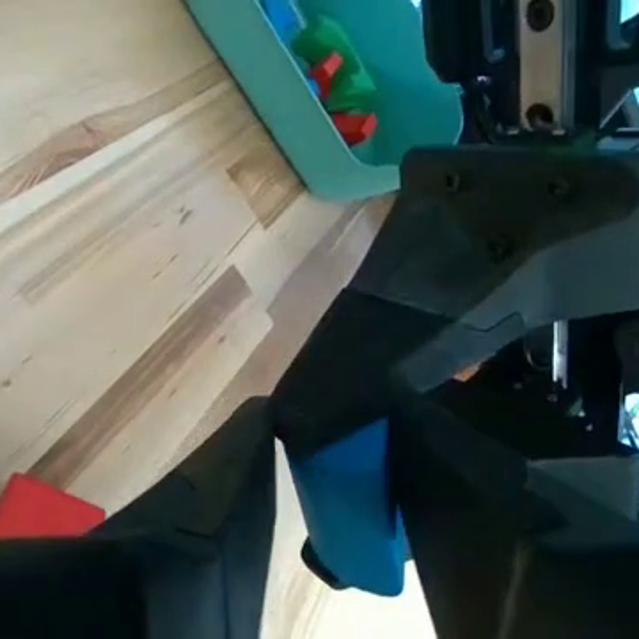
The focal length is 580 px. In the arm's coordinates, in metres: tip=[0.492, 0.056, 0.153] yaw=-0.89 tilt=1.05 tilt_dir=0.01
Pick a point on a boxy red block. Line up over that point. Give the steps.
Boxy red block: pixel (39, 512)
Going straight down, the gripper lands at: (18, 480)
Error right in the image ~ 0.009 m
Error up in the image ~ -0.010 m
Image right, in the arm's axes = (cos(yaw), sin(yaw)) = (cos(-0.89), sin(-0.89)) = (0.629, -0.777)
Image up, in the arm's axes = (-sin(yaw), cos(yaw)) = (0.777, 0.629)
Move = error right * image right + error up * image up = 0.009 * (0.629, -0.777) + (-0.010) * (0.777, 0.629) = (-0.002, -0.013) m
Goal = tip + move = (0.492, 0.056) + (-0.002, -0.013) = (0.490, 0.043) m
Length of the move = sqrt((-0.002)**2 + (-0.013)**2) = 0.013 m
Lined up already (within 0.02 m)? 0.013 < 0.02, so yes
